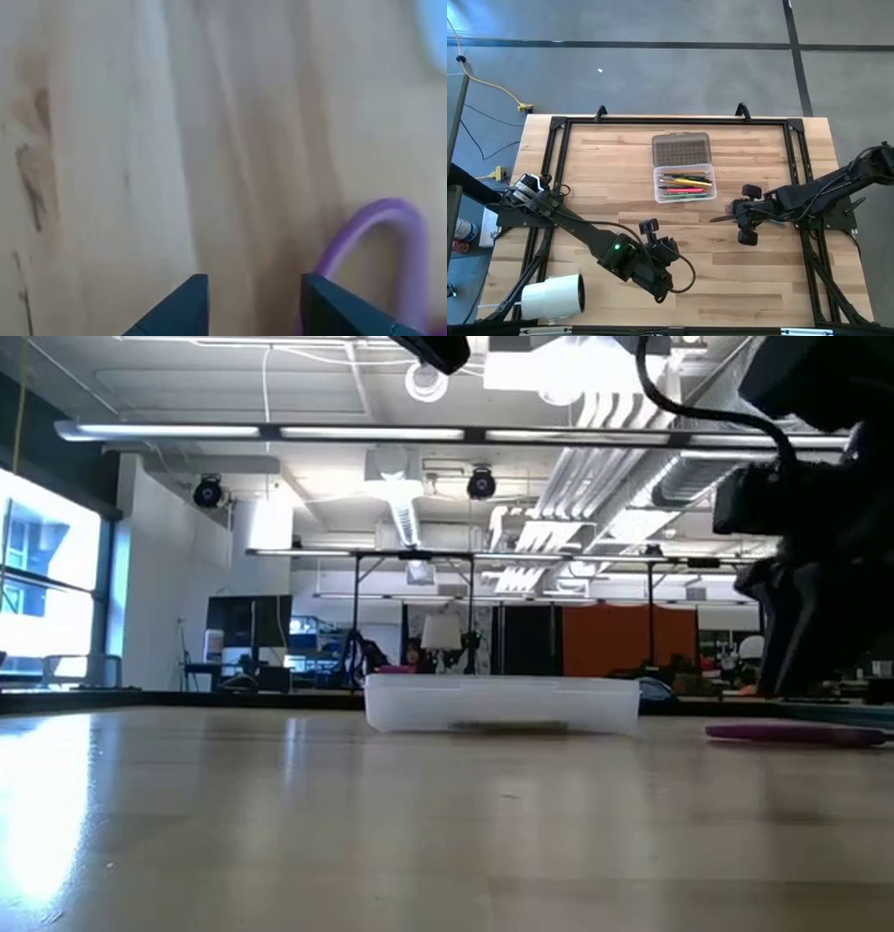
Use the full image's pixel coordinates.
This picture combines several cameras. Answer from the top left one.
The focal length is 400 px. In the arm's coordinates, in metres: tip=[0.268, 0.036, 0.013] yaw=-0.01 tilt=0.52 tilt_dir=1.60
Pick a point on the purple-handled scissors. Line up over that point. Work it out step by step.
Purple-handled scissors: at (375, 287)
Spot straight below the gripper: (250, 287)
Offset right in the image ≈ 0.042 m
Offset up in the image ≈ 0.000 m
Image right, in the arm's axes = (cos(yaw), sin(yaw)) = (cos(-0.01), sin(-0.01)) = (1.000, -0.010)
Image up, in the arm's axes = (-sin(yaw), cos(yaw)) = (0.010, 1.000)
Move = offset right · image right + offset up · image up = 0.042 · (1.000, -0.010) + 0.000 · (0.010, 1.000) = (0.042, 0.000) m
Target = tip + move = (0.268, 0.036) + (0.042, 0.000) = (0.310, 0.036) m
Distance to move = √(0.042² + 0.000²) = 0.042 m
Already lined up (within 0.02 m)? 0.042 ≥ 0.02, so no
